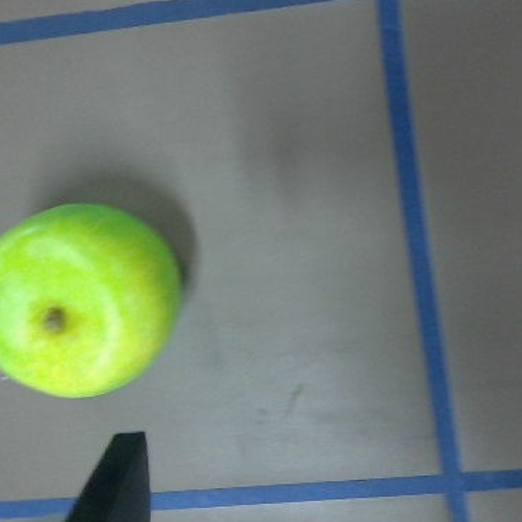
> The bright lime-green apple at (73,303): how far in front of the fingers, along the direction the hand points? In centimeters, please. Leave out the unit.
9.8
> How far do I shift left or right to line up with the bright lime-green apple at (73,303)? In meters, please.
0.099 to the left
